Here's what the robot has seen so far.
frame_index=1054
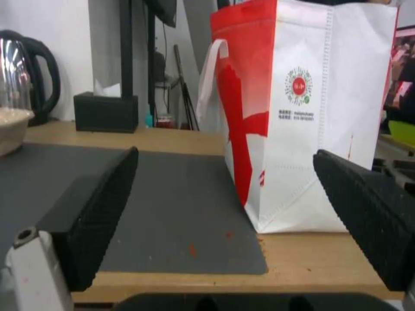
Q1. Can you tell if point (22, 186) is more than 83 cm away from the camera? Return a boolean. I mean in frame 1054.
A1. false

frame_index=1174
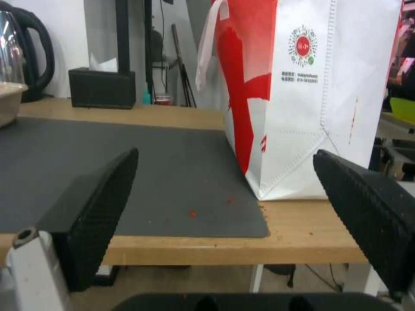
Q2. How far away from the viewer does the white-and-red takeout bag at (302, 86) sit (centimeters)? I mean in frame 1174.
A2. 31.8 cm

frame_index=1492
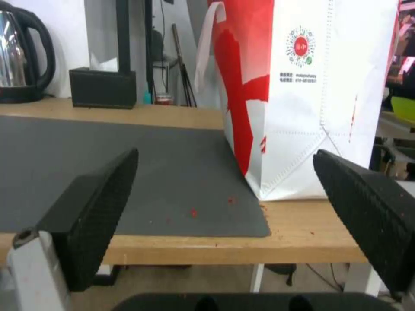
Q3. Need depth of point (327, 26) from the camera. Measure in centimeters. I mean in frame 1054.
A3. 31.7 cm

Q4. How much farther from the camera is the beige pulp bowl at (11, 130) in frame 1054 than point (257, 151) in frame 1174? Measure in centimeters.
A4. 17.4 cm

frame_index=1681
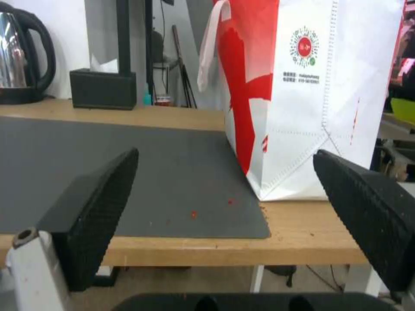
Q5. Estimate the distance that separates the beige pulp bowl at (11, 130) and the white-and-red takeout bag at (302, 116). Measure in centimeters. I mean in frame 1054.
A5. 66.4 cm

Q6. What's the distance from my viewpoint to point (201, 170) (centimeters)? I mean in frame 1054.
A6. 56.4 cm

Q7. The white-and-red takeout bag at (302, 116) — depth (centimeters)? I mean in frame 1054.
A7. 32.9 cm

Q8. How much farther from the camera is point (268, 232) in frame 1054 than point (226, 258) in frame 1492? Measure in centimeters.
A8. 8.5 cm

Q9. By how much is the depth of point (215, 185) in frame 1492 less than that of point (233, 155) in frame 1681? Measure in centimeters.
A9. 12.3 cm

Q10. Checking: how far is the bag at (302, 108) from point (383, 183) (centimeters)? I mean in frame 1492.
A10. 26.1 cm

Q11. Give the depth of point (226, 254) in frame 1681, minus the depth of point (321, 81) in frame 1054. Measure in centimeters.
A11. -5.6 cm

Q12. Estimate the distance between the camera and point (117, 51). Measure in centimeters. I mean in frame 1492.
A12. 100.1 cm

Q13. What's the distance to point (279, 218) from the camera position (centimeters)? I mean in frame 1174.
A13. 32.0 cm

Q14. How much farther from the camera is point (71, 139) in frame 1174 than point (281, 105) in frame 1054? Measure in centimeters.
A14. 17.9 cm

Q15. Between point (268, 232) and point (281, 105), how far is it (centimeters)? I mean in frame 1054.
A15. 15.9 cm

